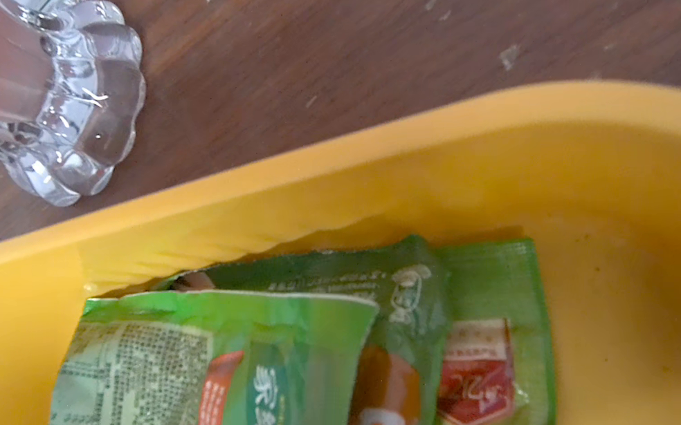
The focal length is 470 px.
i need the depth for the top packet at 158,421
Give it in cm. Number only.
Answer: 11.3
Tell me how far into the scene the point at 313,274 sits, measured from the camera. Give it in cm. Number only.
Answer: 12.2
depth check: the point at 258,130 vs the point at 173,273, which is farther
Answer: point at 258,130
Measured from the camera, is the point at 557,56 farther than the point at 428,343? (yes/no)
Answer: Yes.
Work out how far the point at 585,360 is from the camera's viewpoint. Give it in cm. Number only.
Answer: 12.0
